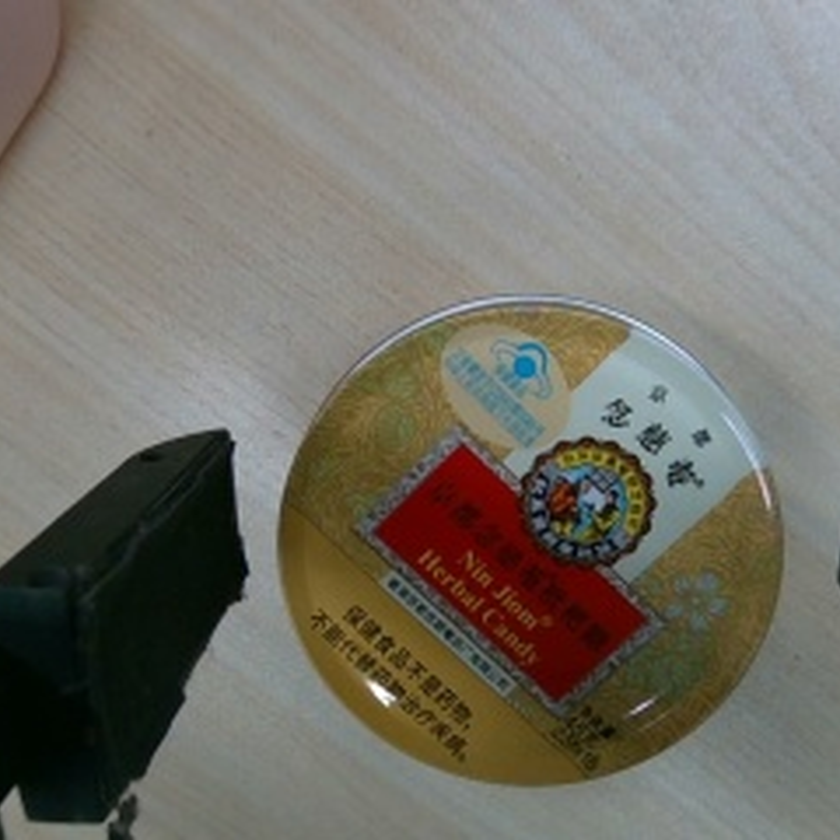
lens-to-round gold candy tin distance = 10.4 cm.
the round gold candy tin real width = 6.9 cm.
